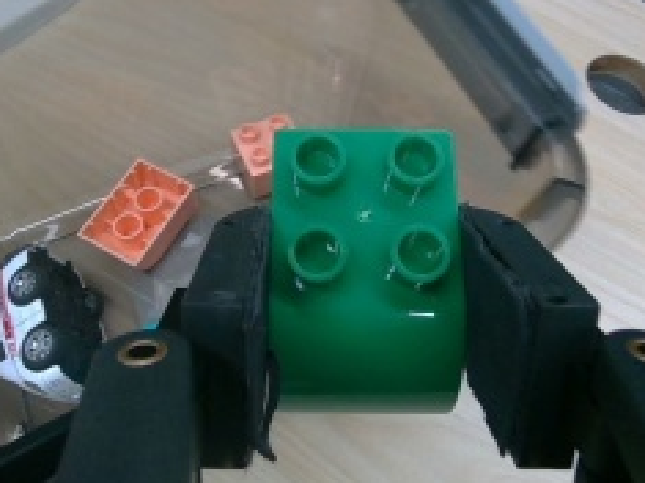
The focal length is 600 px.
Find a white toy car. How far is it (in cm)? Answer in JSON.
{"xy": [34, 322], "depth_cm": 22.7}
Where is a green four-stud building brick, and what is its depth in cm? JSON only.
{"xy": [363, 262], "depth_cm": 9.7}
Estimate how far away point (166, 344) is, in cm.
7.1
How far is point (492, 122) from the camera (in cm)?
20.4
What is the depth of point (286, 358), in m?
0.094
